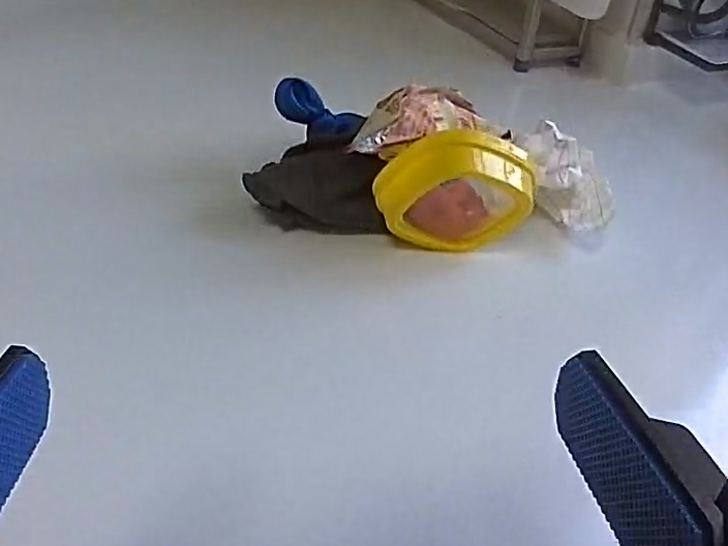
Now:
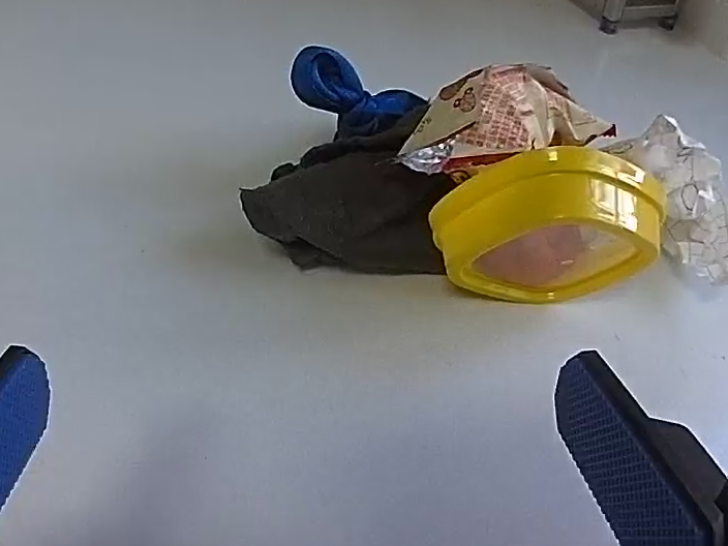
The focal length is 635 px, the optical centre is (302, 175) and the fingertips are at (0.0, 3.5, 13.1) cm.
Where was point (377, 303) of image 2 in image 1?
[344, 259]
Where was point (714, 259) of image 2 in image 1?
[588, 219]
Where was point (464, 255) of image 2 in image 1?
[396, 211]
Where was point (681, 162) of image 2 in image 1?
[558, 150]
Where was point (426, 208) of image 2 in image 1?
[371, 181]
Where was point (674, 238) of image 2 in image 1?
[556, 205]
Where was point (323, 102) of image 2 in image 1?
[297, 116]
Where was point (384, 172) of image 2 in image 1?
[342, 159]
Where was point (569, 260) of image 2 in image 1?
[472, 215]
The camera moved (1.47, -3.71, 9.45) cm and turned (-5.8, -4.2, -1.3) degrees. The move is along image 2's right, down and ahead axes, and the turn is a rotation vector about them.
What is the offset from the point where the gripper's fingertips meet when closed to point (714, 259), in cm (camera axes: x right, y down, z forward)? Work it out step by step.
Same point in image 1: (588, 219)
Lens distortion: too large to triangulate
Depth ≈ 20.9 cm
Right of the camera ≈ 16.1 cm
Down from the camera ≈ 3.3 cm
From the fingertips = (right, down, depth) - fingertips = (16.1, 3.3, 20.9) - (0.0, 3.5, 13.1) = (16.1, -0.2, 7.8) cm
Is that point where the fingertips would close? no
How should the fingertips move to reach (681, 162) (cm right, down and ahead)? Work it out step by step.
Same point in image 1: (558, 150)
Lens distortion: significant, but it mostly cancels in the depth
With the camera's turn undone = (558, 150) rotated by (5.8, 4.2, 1.3) degrees = (618, 90)
Shift in y = 90 - 162 = -72 px
Pixels from centre = 90 - 175 = -85 px
Depth = (focal length * move down - pixels from centre * move ahead) / shift = (635 * (-3.71) - (-85) * 9.45) / (-72) = (-2355.85 - (-803.25)) / (-72) = -1552.6 / (-72) = 21.6 cm
Right of the camera ≈ 14.8 cm
Down from the camera ≈ -0.5 cm
From the fingertips = (right, down, depth) - fingertips = (14.8, -0.5, 21.6) - (0.0, 3.5, 13.1) = (14.8, -4.0, 8.5) cm
Is that point where the fingertips would close? no
